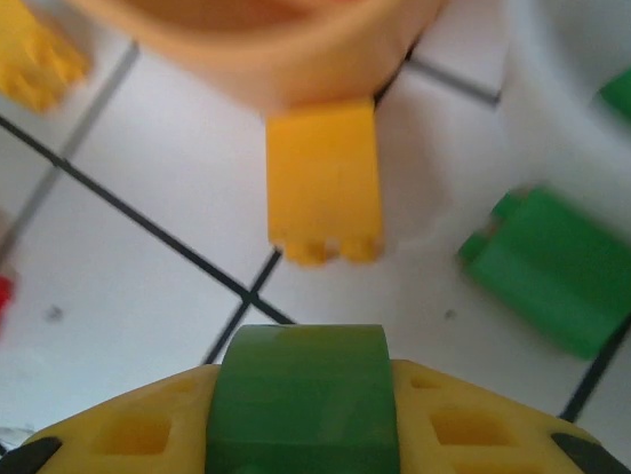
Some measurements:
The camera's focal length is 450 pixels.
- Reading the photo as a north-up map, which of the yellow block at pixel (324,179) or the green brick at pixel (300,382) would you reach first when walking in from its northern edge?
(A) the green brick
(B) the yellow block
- (B)
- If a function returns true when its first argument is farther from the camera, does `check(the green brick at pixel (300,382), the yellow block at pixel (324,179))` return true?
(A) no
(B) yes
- (A)
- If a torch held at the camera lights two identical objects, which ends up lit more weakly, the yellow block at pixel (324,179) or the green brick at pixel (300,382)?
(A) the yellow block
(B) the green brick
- (A)
